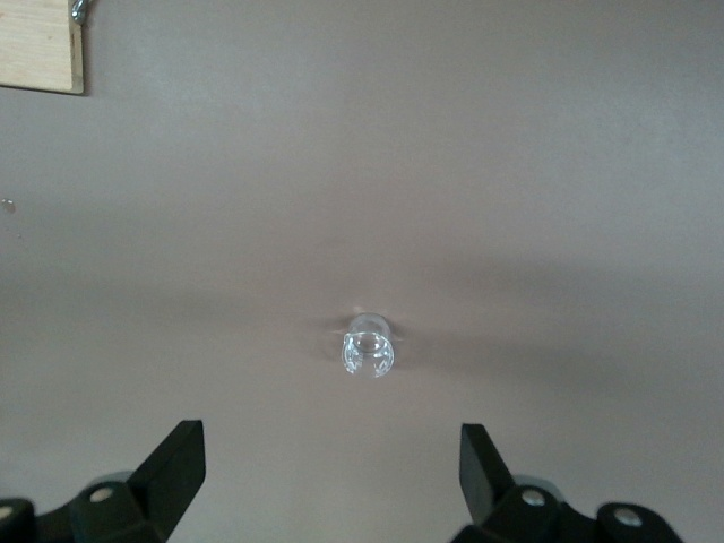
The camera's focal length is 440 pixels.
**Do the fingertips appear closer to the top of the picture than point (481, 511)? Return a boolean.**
true

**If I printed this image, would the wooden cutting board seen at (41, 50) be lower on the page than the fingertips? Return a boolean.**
false

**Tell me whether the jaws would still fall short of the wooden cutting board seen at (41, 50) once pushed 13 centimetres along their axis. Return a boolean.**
true

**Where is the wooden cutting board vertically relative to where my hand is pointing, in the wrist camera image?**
23.3 centimetres up

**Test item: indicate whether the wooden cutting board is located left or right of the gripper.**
left

